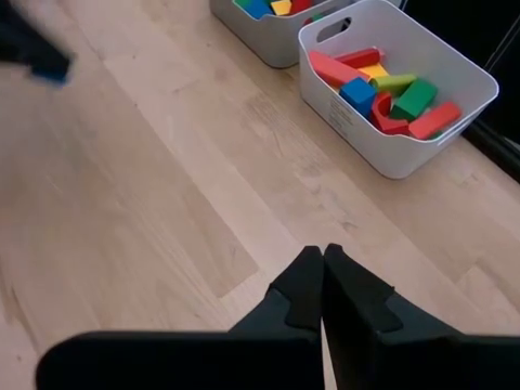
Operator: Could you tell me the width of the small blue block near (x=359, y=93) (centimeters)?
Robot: 3.5 centimeters
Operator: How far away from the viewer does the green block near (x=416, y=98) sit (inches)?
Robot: 16.4 inches
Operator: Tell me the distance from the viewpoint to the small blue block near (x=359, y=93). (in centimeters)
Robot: 37.2 centimeters
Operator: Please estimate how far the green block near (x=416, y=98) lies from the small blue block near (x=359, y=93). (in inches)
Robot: 3.5 inches
